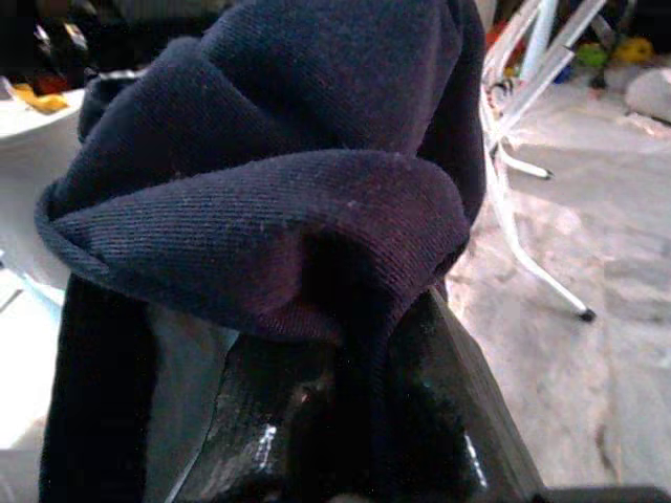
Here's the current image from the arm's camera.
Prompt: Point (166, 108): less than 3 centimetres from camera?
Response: no

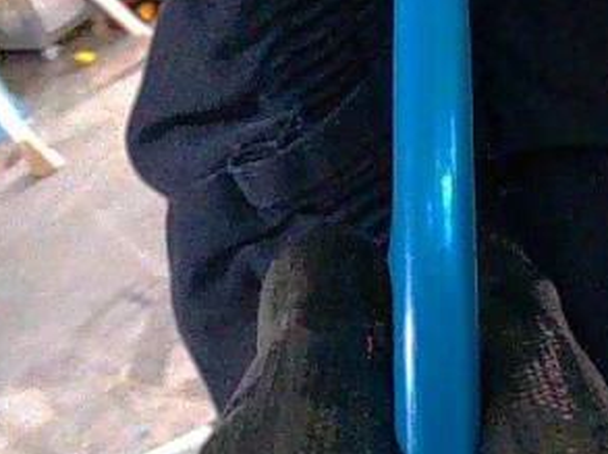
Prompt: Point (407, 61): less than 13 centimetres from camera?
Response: yes

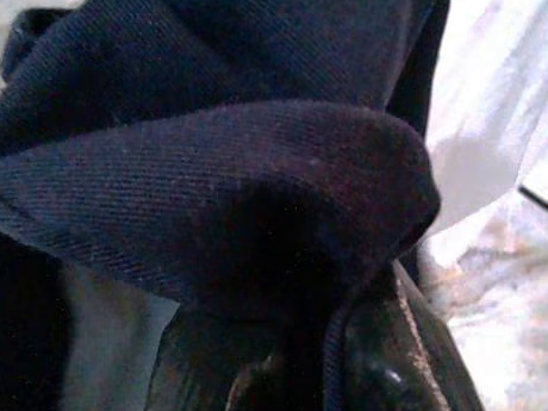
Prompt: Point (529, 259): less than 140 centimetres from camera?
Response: yes

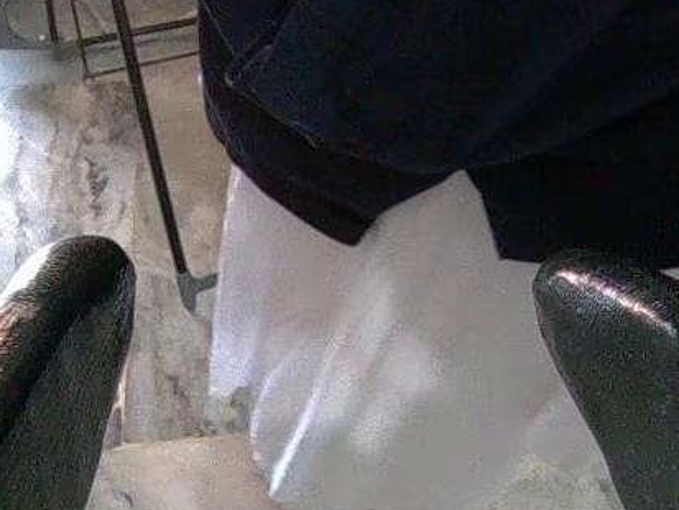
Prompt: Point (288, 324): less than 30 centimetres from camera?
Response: no

